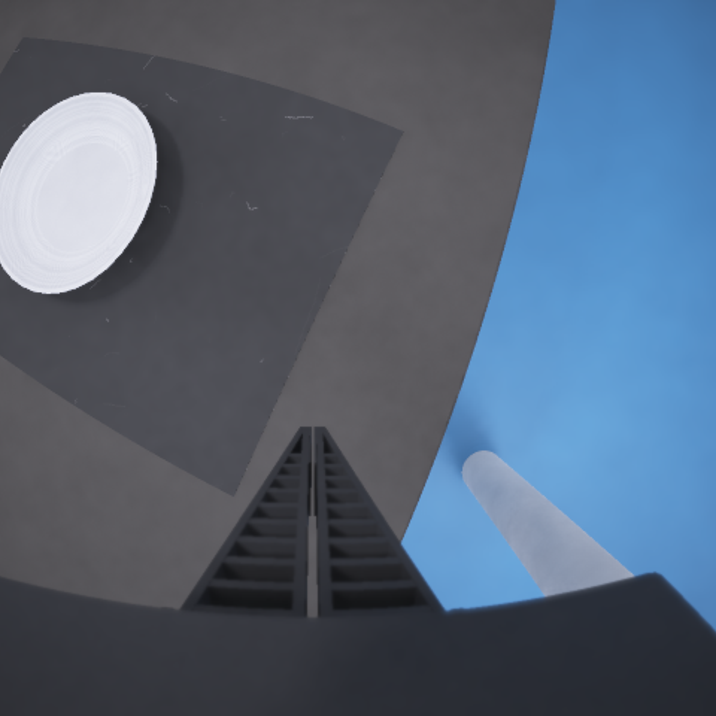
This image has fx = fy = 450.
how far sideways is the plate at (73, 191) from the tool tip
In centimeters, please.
left: 16.9
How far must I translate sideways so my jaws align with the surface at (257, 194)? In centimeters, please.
left: 3.4
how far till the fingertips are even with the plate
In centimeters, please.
15.9
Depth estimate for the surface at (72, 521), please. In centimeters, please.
28.5
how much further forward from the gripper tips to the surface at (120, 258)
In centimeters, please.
15.0
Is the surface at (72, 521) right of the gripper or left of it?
left
